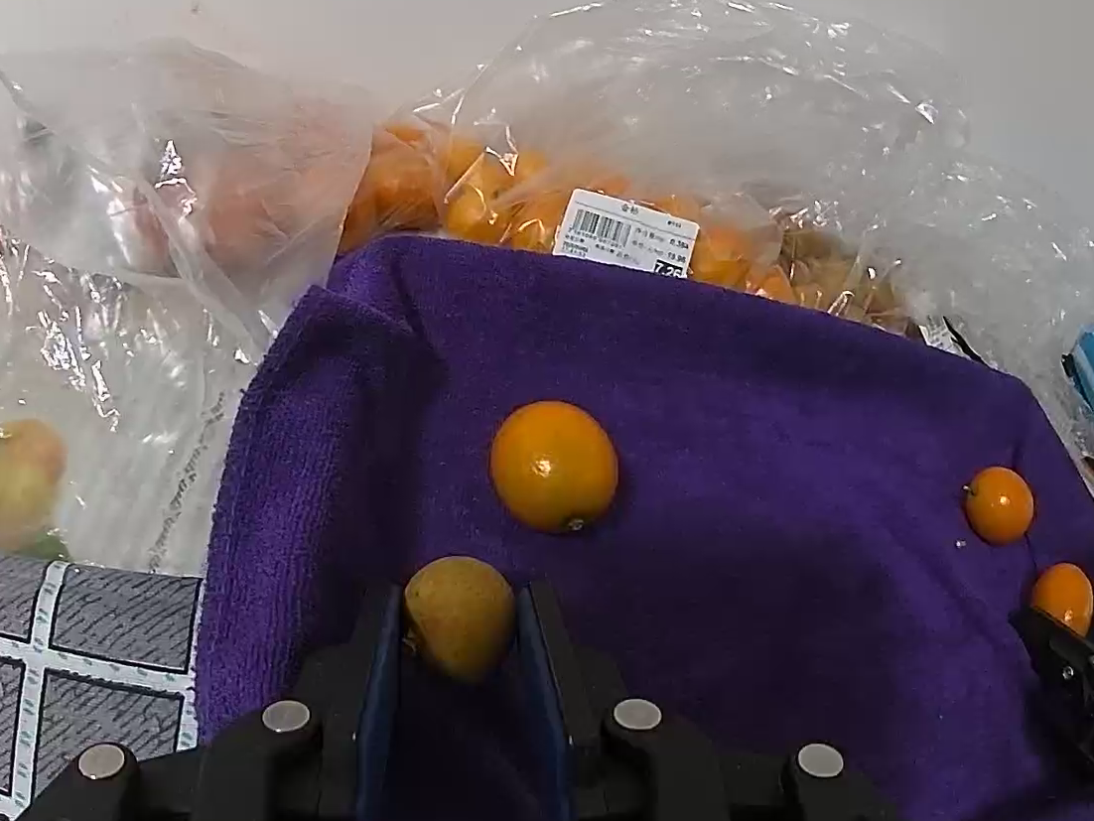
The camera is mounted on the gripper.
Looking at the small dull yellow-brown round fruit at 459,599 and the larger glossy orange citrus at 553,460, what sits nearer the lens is the small dull yellow-brown round fruit.
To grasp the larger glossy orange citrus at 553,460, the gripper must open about 3.2 cm.
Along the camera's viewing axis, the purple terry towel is 15.9 cm out.
